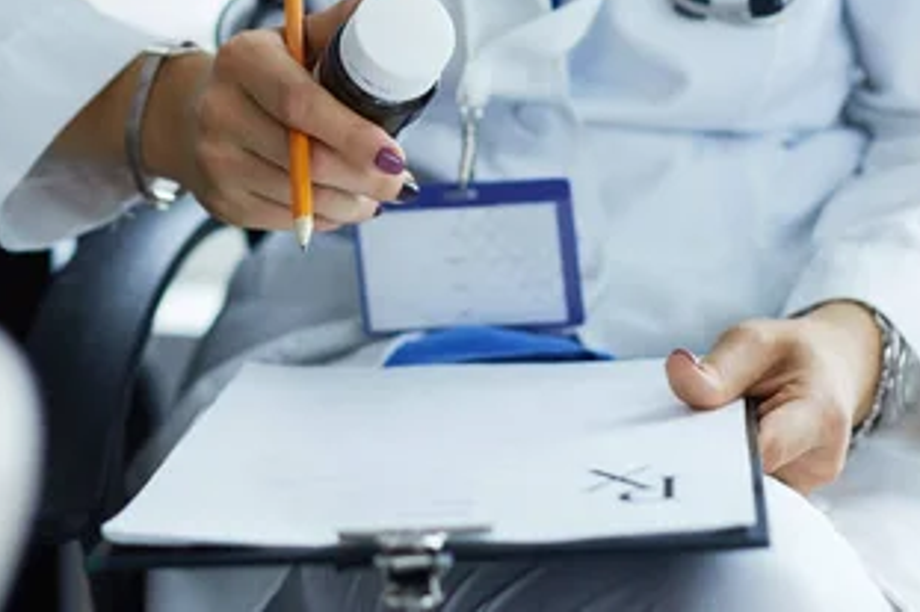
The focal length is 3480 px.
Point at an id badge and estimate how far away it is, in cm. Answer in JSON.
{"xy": [471, 258], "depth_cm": 156.0}
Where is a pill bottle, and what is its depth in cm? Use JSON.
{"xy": [389, 57], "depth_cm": 132.9}
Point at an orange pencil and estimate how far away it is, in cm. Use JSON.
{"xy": [297, 134], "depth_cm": 139.0}
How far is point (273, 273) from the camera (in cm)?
168.0
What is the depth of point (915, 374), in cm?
154.3
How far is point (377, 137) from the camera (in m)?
1.368
